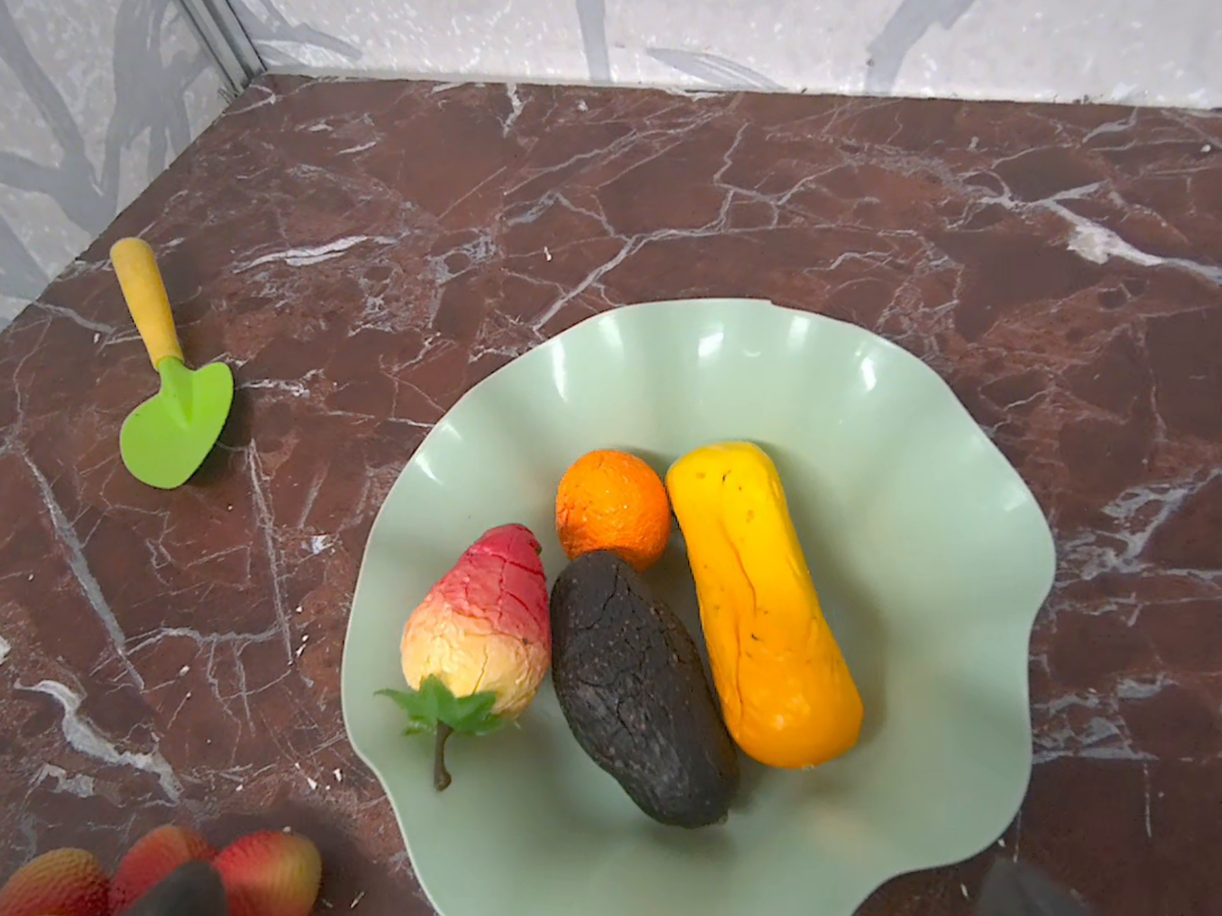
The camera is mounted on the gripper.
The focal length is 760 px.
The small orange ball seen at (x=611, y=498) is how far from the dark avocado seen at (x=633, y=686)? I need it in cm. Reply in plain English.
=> Taking depth into account, the dark avocado seen at (x=633, y=686) and the small orange ball seen at (x=611, y=498) are 7.2 centimetres apart.
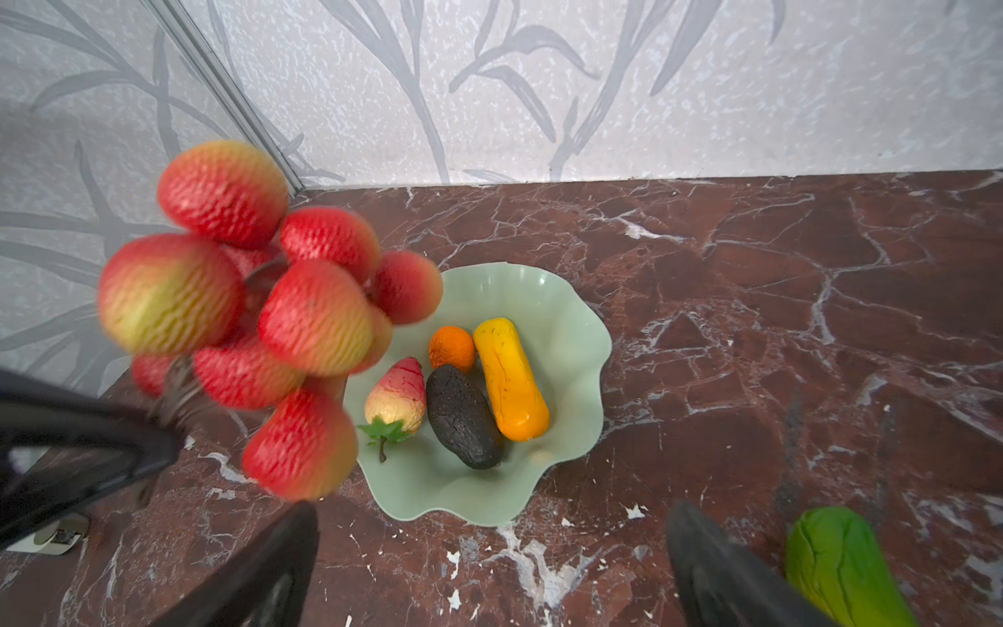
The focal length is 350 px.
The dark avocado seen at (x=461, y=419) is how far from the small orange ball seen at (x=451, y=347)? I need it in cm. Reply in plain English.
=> Taking depth into account, the small orange ball seen at (x=451, y=347) and the dark avocado seen at (x=461, y=419) are 7.4 centimetres apart.
